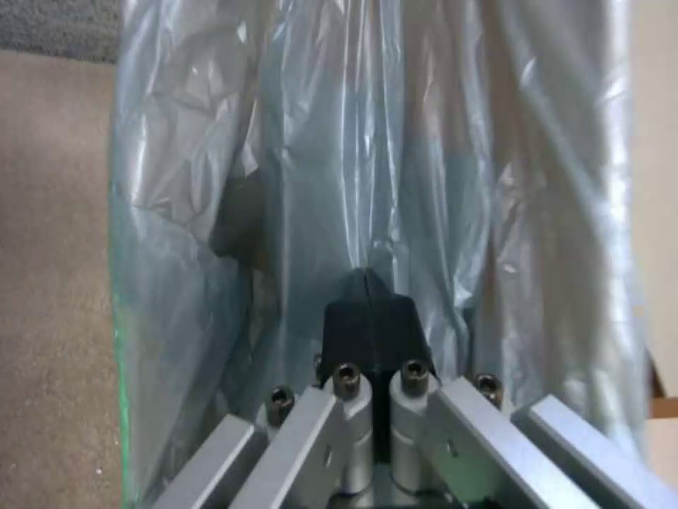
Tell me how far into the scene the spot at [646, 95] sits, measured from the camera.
About 275 mm.
